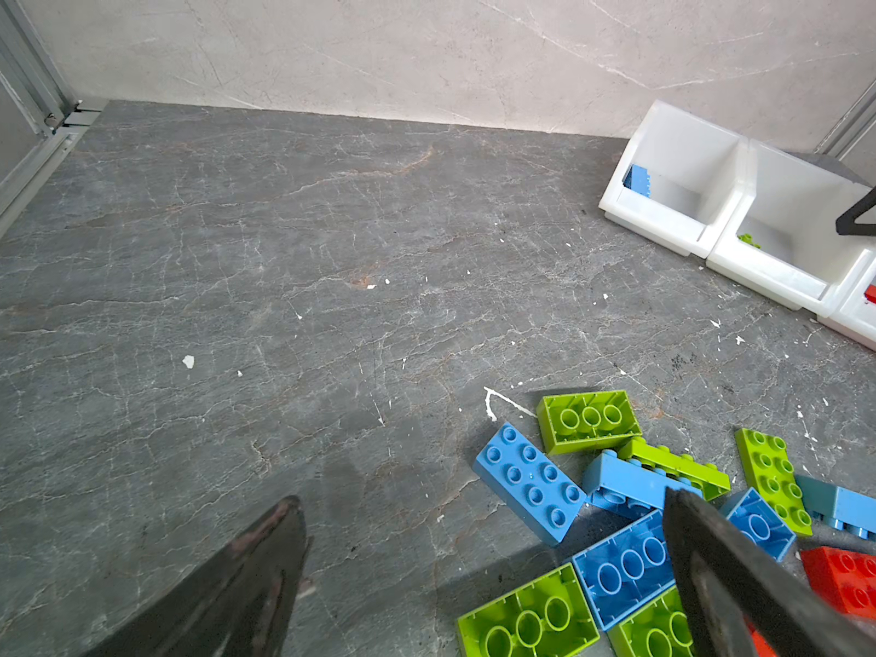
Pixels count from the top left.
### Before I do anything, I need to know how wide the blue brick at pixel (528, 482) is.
1.4 inches

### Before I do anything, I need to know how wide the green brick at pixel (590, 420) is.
1.5 inches

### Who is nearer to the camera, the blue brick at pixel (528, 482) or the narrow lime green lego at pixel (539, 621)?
the narrow lime green lego

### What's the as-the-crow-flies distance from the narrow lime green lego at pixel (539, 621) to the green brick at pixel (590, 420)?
4.5 inches

